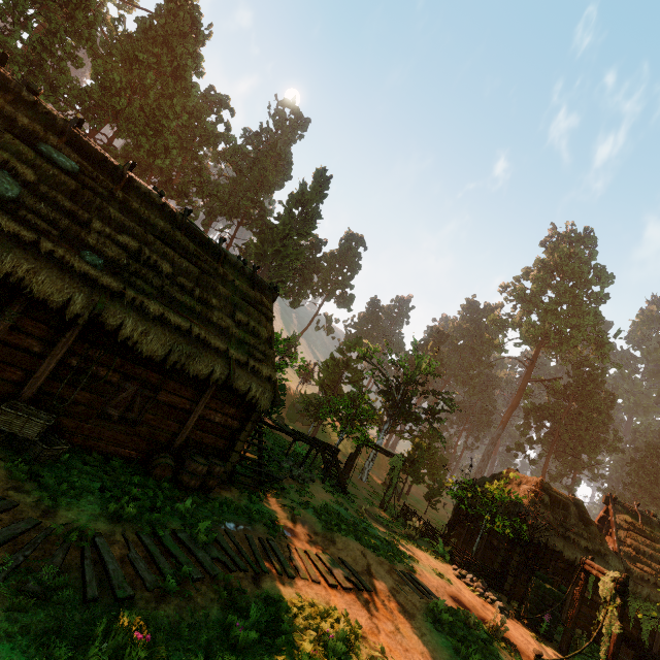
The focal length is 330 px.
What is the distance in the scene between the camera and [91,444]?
873 centimetres

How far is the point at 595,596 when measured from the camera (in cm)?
1772

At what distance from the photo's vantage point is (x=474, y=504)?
21.9m

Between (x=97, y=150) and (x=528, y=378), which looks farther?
(x=528, y=378)

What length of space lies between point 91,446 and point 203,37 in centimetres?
3841

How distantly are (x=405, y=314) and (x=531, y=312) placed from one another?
76.7ft

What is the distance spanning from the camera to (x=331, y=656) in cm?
607

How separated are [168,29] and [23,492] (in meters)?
39.0

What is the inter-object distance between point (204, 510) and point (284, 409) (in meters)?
35.3

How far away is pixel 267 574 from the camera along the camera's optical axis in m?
7.58

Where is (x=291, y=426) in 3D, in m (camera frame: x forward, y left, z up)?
(41.94, 4.91, -12.25)

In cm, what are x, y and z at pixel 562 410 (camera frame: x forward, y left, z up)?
(5412, -3814, -1328)

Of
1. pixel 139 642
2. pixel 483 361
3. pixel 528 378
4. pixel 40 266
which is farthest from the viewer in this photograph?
pixel 483 361

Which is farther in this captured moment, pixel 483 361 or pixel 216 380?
pixel 483 361

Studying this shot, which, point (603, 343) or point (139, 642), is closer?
point (139, 642)

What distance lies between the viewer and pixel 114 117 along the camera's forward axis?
27.9 m

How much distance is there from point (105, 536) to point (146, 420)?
390 cm

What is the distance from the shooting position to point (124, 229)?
10.0m

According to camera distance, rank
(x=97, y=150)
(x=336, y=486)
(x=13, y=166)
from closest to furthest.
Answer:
1. (x=13, y=166)
2. (x=97, y=150)
3. (x=336, y=486)

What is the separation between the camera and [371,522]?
17.4 meters

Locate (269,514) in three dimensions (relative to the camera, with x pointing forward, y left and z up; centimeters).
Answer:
(1109, 203, -618)

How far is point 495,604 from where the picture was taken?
14.0m

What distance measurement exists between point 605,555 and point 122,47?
51120 millimetres
